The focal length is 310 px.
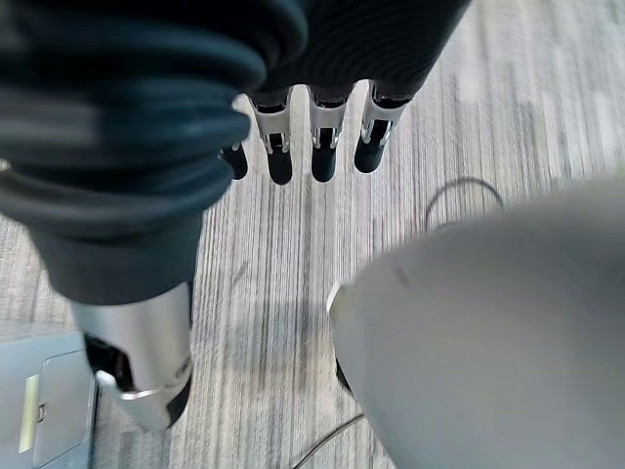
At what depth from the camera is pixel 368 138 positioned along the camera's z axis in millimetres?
156

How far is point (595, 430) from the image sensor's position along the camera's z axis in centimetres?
10.9

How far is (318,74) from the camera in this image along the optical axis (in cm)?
8.5

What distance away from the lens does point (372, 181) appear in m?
0.568

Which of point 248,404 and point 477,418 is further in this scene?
point 248,404

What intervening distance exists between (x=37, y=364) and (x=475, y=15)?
931 mm

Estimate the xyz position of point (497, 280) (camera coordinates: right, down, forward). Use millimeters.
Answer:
(89, 14, 138)

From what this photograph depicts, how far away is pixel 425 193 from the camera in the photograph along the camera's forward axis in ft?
1.842

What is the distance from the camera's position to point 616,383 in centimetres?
11.9

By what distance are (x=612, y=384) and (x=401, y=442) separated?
86 millimetres

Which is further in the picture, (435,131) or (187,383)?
(435,131)

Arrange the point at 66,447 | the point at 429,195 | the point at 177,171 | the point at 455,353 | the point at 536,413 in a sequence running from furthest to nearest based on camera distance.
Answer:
1. the point at 429,195
2. the point at 66,447
3. the point at 455,353
4. the point at 536,413
5. the point at 177,171

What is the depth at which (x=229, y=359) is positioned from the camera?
1.758 ft

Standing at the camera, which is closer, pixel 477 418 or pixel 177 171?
pixel 177 171

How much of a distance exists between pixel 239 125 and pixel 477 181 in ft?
1.983

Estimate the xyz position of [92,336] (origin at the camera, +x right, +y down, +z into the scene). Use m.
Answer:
(-0.041, 0.017, 0.062)

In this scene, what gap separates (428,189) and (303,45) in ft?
1.808

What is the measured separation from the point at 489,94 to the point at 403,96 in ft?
2.034

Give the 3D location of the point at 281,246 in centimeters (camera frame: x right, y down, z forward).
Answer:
(-2.8, -0.5, 55.6)

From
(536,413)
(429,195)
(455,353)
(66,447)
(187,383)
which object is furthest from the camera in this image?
(429,195)

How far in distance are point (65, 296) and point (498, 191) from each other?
25.73 inches

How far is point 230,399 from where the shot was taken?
528 millimetres

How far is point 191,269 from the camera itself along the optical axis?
76mm
